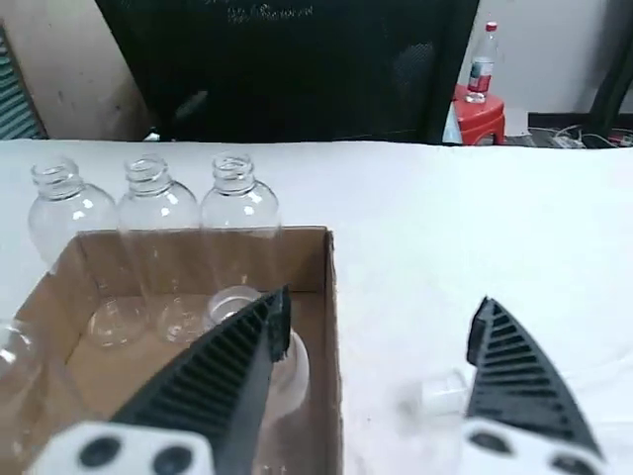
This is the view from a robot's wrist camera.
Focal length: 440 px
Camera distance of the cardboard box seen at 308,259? 273 mm
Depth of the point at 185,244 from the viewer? 230 mm
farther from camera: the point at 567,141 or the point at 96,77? The point at 567,141
